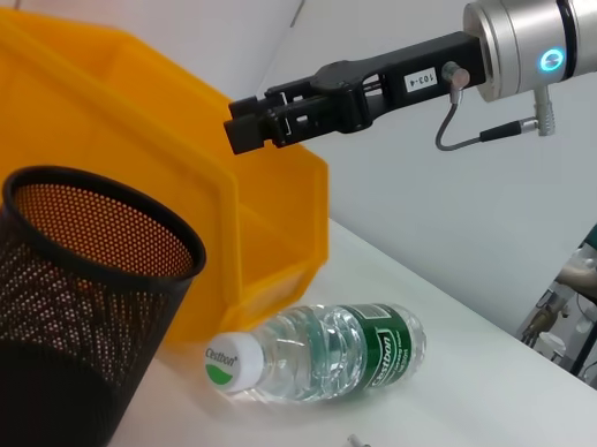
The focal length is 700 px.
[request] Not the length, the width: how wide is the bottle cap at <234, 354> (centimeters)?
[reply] I'd say 3.1 cm.
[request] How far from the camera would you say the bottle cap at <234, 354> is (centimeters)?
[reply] 37.1 cm from the camera.
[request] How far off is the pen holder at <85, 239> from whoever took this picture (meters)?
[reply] 0.324 m.
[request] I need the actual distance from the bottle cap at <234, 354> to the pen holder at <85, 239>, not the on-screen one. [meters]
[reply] The distance is about 0.096 m.
